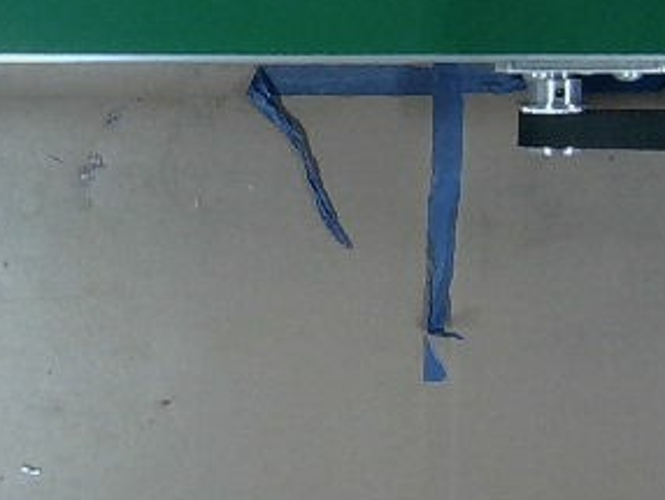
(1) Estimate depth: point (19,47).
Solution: Around 11.0 inches.
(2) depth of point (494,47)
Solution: Around 11.3 inches.
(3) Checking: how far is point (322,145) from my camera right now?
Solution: Around 14.2 inches.
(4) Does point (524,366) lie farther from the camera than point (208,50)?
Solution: Yes.
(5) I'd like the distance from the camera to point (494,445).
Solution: Around 15.1 inches.
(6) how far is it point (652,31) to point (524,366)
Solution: Around 5.3 inches.
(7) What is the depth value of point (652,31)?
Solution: Around 11.3 inches.
